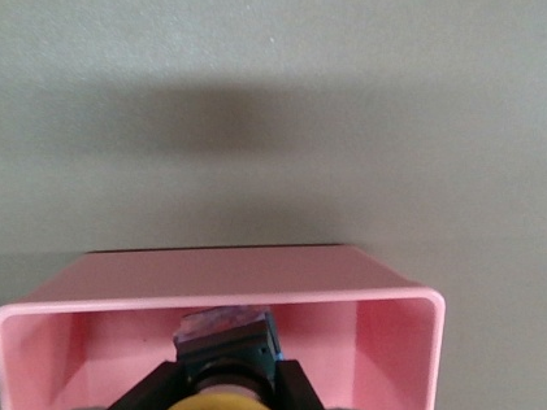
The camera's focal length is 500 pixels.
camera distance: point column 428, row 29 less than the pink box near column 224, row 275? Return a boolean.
False
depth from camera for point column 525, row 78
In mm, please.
229 millimetres.
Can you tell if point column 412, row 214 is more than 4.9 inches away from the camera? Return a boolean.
True
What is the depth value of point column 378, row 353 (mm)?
221 millimetres.
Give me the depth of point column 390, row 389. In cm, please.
21.1 centimetres.
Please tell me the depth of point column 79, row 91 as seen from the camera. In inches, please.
8.1 inches.
